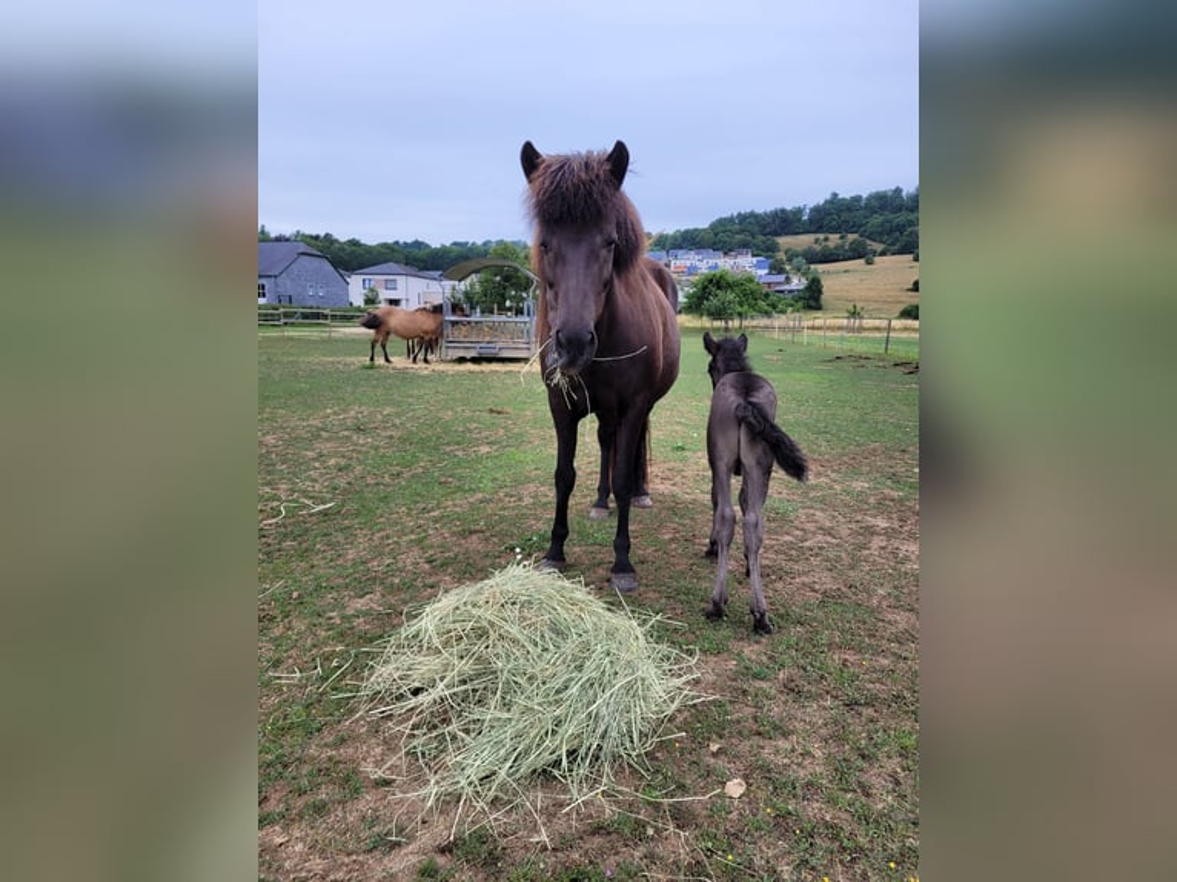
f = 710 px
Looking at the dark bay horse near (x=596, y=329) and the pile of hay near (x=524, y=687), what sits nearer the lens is the pile of hay.
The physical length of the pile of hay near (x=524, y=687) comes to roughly 1.01 meters.
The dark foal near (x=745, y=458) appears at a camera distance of 2.39 meters.
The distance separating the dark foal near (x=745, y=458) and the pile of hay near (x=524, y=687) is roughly 1.02 meters.
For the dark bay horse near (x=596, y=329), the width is 0.48 meters.
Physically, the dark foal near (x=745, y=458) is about 1.00 meters in length.
